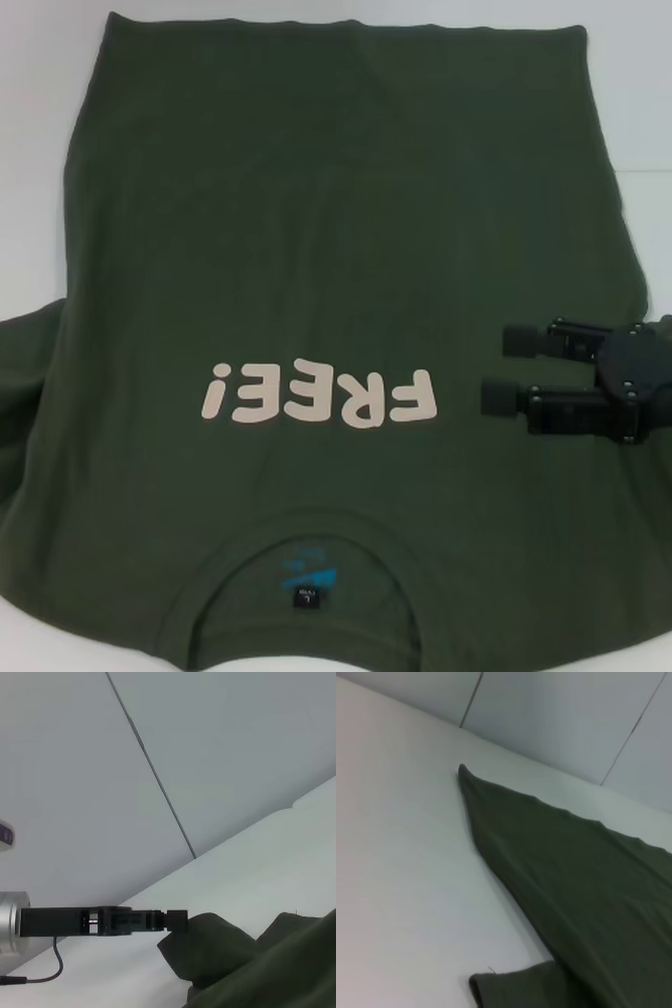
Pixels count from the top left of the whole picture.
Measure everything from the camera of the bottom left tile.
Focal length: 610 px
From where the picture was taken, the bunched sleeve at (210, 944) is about 56.7 centimeters away.
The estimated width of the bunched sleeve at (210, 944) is 7.6 centimeters.
